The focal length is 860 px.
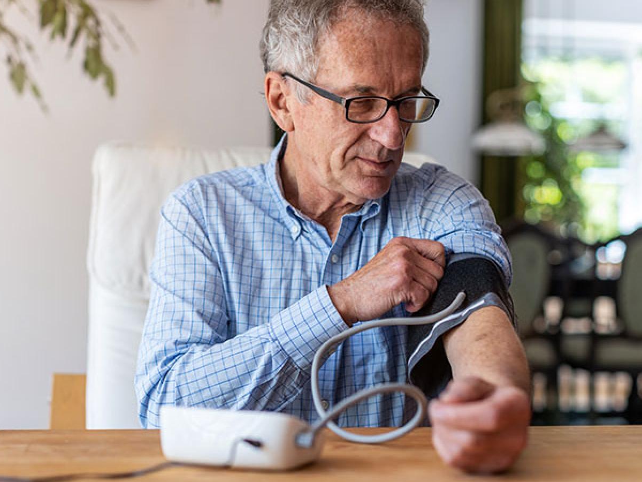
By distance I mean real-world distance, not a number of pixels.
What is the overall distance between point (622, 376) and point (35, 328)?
15.1 feet

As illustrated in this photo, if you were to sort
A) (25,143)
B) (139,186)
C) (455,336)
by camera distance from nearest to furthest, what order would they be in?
(455,336) < (139,186) < (25,143)

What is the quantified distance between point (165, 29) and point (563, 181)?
13.5 ft

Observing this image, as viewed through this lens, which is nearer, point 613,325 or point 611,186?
point 613,325

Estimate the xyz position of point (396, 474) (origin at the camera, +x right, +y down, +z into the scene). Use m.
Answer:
(0.06, 0.19, 0.69)

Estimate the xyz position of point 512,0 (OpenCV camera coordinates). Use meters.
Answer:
(1.29, -1.62, 5.86)

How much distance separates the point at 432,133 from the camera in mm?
5825

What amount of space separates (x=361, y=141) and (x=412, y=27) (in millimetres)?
166

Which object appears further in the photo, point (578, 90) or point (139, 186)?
point (578, 90)

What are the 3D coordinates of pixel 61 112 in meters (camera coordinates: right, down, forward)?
(-0.63, -0.31, 2.07)

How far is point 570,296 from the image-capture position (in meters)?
3.56

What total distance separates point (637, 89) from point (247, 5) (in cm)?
480

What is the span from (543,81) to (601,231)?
3.76ft

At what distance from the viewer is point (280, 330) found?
106 centimetres

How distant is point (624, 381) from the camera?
5.76 meters

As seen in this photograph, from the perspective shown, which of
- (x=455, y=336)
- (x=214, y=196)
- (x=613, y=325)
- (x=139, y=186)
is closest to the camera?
(x=455, y=336)

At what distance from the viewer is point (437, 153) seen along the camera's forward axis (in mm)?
5873

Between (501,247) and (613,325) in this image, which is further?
(613,325)

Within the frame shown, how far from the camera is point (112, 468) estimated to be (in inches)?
26.8

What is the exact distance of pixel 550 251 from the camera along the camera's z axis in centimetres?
349

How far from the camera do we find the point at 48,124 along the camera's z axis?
2.06 metres

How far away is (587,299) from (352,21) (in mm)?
2687

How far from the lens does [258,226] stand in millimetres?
1279
